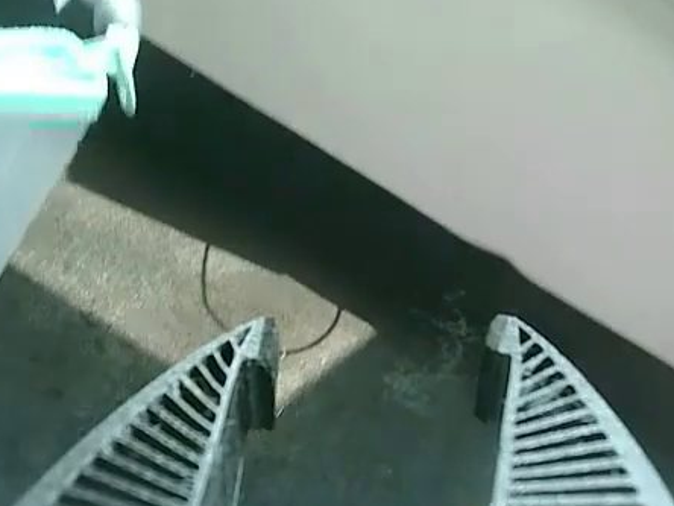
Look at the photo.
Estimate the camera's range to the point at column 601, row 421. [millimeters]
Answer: 102mm
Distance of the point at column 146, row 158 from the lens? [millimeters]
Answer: 487mm
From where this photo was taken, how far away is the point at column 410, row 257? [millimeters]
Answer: 517mm
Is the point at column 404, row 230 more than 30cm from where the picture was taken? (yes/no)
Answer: Yes
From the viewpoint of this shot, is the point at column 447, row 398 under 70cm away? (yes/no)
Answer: Yes
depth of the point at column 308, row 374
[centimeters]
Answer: 44.0cm
